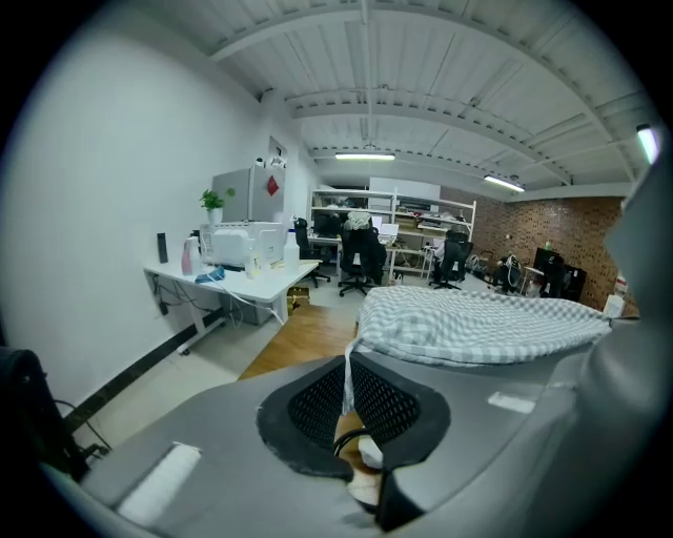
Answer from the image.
Q1. For this image, determine the depth of the spot at (439, 159). Roughly is fine.
A1. Around 2.8m

Q2. For this image, determine the depth of the spot at (421, 170). Roughly is fine.
A2. Around 3.2m

Q3. For this image, determine the depth of the spot at (455, 250). Roughly is fine.
A3. Around 2.3m

Q4. For this image, determine the depth of the spot at (244, 283). Roughly is fine.
A4. Around 0.6m

Q5. For this image, determine the depth of the spot at (228, 203). Roughly is fine.
A5. Around 1.1m

Q6. For this image, determine the depth of the spot at (402, 254). Roughly is fine.
A6. Around 3.5m

